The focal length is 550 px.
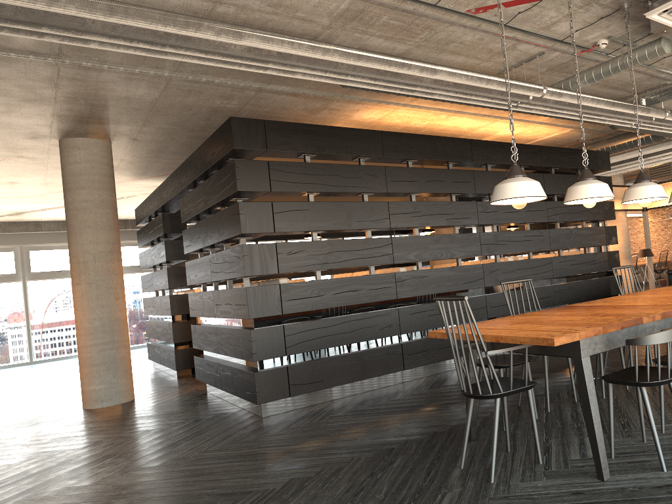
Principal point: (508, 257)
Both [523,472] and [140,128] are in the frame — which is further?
[140,128]

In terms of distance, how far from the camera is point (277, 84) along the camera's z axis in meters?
5.23

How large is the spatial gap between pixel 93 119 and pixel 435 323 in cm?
415

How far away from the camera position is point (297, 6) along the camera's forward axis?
378 cm

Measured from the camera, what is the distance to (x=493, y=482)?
2.98 meters

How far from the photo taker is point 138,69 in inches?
179

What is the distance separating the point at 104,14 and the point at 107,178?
4398 millimetres

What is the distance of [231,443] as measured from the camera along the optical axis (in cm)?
423

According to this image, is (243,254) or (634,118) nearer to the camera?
(243,254)

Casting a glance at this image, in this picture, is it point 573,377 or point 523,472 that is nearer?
point 523,472

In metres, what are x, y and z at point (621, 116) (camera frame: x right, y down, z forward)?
(1.27, -1.60, 6.20)

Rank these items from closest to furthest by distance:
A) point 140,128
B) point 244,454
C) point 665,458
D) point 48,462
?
point 665,458, point 244,454, point 48,462, point 140,128

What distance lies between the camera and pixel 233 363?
5588 millimetres

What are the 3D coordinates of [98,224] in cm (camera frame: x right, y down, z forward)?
(-475, -38, 631)

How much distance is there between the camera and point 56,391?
306 inches

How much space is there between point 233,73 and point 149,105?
1.29 m

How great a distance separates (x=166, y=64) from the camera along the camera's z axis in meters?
4.52

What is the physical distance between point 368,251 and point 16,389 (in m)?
6.97

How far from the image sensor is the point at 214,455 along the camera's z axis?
3.98 m

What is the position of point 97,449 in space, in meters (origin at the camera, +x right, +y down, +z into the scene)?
(-3.37, 1.57, 4.47)

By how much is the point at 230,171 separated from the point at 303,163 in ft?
2.12

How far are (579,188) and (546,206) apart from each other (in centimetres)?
384

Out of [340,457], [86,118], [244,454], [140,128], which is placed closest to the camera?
[340,457]
